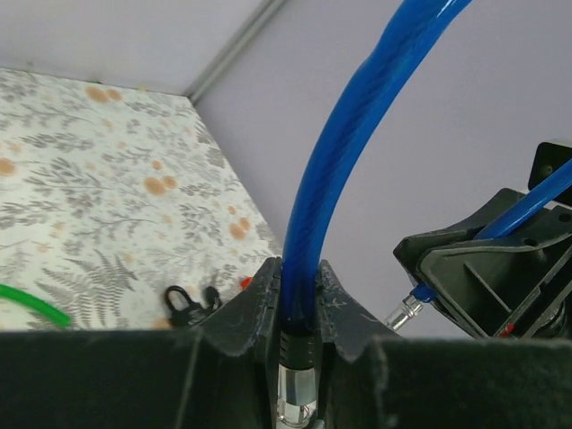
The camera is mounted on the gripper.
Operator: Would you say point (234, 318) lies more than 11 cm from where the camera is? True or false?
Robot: false
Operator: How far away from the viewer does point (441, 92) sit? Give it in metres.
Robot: 0.687 m
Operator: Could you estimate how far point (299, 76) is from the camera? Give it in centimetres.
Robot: 81.8 cm
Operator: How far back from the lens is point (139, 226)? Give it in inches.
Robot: 24.1 in
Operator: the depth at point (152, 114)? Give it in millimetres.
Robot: 799 mm
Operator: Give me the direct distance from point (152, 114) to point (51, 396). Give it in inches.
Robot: 32.9 in
